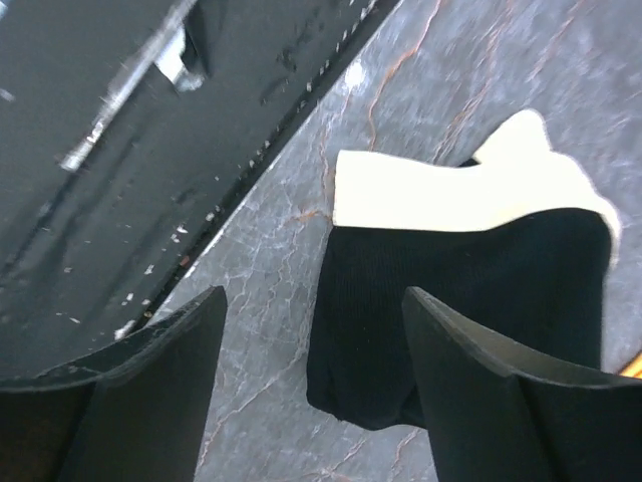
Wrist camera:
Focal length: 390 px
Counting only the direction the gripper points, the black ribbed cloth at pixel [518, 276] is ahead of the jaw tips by 0.033m.
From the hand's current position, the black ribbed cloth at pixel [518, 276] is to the right.
